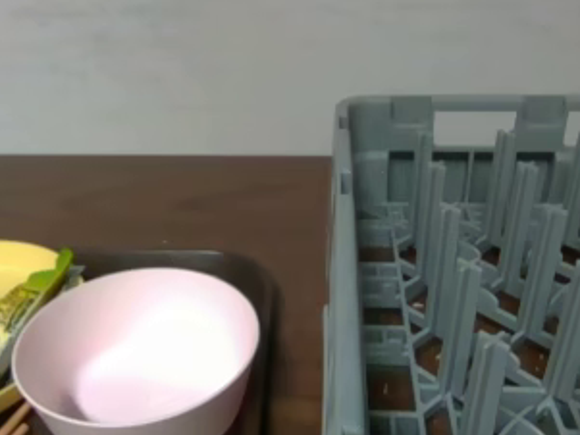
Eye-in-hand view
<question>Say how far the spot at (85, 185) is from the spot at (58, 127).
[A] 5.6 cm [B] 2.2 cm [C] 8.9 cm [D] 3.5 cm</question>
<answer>[C] 8.9 cm</answer>
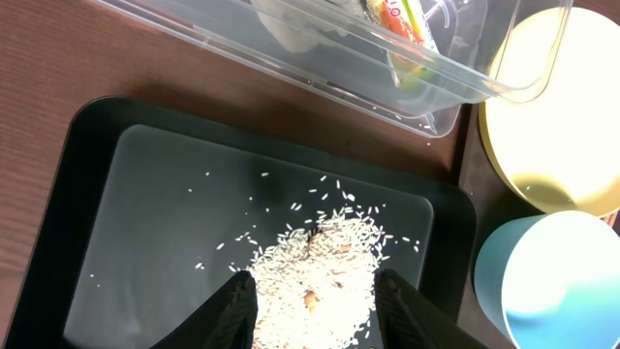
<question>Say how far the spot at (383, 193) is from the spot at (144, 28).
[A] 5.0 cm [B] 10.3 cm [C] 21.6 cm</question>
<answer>[C] 21.6 cm</answer>
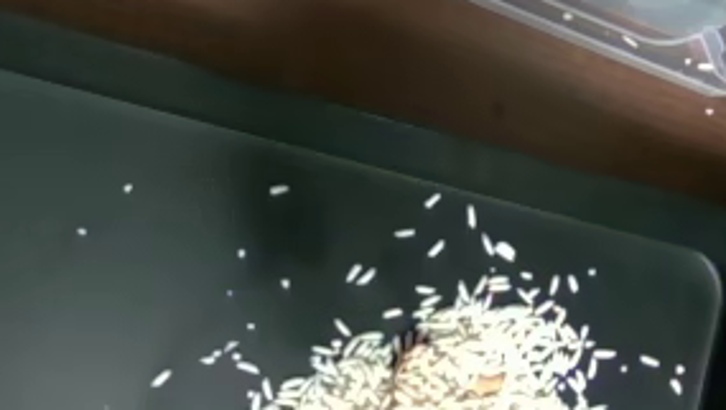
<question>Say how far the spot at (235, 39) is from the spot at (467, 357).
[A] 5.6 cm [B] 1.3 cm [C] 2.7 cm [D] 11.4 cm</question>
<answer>[D] 11.4 cm</answer>
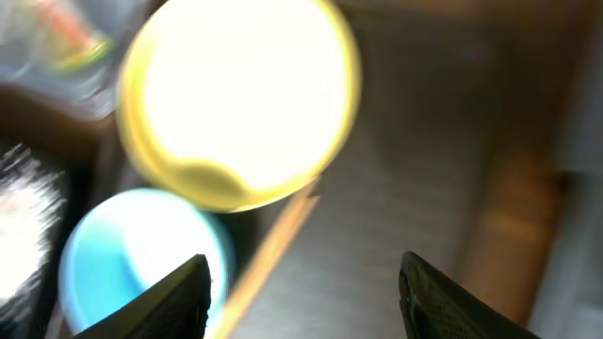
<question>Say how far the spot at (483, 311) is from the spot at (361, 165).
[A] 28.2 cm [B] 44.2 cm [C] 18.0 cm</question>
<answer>[C] 18.0 cm</answer>
